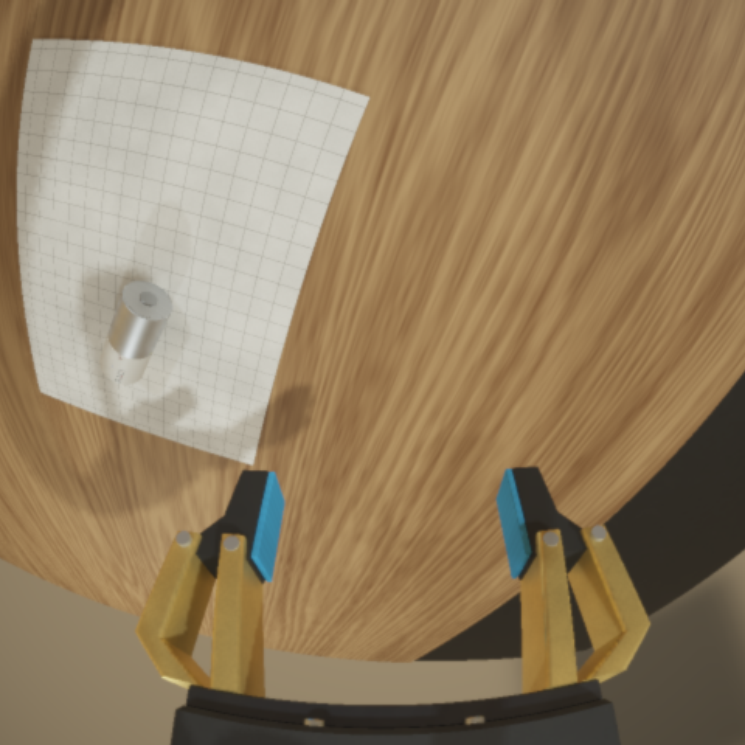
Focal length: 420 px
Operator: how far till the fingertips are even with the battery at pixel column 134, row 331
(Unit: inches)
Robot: 3.8 in
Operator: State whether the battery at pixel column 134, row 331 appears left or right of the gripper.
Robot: Left
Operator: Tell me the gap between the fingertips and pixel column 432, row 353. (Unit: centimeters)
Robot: 14.1 cm
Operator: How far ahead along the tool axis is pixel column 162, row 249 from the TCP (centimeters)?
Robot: 13.1 cm
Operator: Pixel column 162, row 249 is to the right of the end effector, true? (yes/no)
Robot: No
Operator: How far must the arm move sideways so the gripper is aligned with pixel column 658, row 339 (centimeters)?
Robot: Right: 19.2 cm
